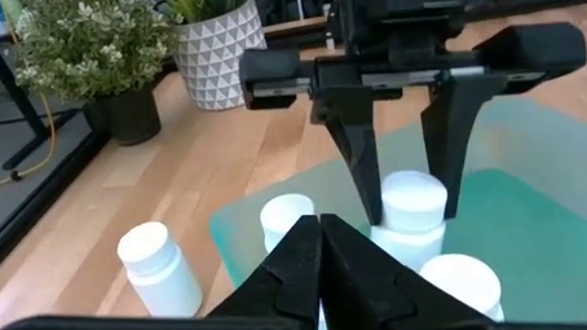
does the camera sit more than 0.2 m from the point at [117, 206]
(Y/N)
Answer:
Y
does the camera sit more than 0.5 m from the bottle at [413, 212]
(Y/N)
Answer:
N
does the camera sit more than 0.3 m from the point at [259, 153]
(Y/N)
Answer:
Y
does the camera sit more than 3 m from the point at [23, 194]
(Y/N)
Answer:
N
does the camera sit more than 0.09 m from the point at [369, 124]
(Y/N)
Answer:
Y
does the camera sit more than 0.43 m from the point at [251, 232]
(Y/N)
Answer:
N
